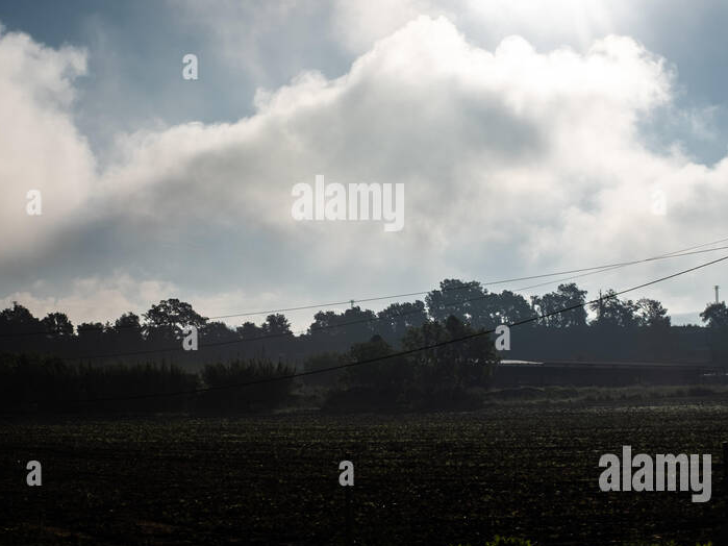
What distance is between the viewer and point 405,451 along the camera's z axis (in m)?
45.9

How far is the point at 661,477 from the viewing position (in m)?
32.5

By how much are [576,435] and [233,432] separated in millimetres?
27435

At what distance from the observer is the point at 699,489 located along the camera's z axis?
28.2 metres

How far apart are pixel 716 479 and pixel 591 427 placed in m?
32.5

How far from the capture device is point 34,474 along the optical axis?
35757mm

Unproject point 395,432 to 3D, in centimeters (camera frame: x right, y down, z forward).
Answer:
(249, 1292, 6393)

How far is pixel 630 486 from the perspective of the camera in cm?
2928

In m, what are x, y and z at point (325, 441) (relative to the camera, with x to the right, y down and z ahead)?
(-2.77, 11.86, 55.66)

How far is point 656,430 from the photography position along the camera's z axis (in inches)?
2225

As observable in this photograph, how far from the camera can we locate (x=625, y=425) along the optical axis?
63.8 metres

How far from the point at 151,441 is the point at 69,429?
15.2m

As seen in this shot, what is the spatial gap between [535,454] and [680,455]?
7220 millimetres

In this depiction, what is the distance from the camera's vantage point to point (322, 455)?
146 ft

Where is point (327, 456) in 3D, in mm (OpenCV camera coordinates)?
(-2066, 10229, 43941)

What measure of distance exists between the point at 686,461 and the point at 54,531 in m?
28.7

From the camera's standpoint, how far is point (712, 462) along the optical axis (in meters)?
36.6
